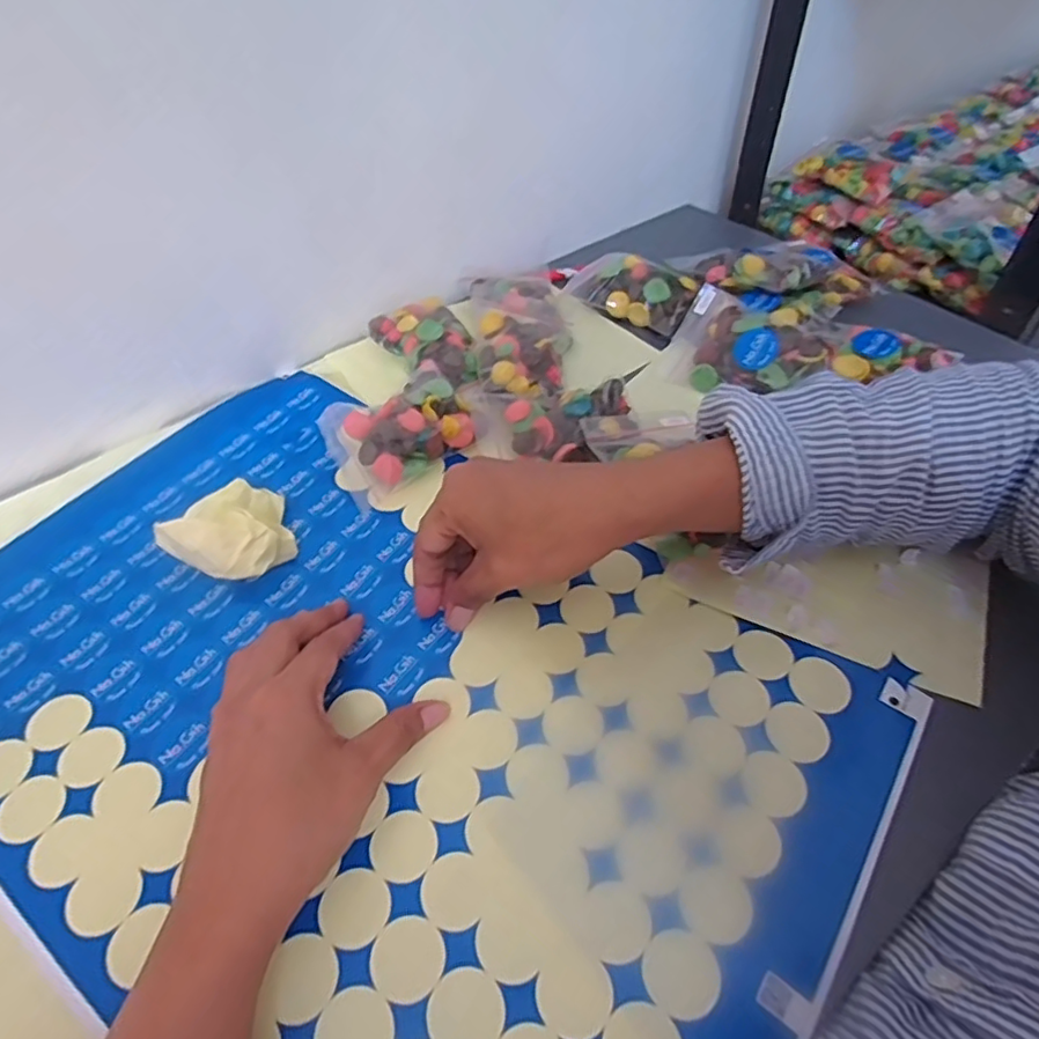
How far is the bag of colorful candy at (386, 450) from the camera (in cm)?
44.4
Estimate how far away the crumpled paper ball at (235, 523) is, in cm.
38.4
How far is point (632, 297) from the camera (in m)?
0.535
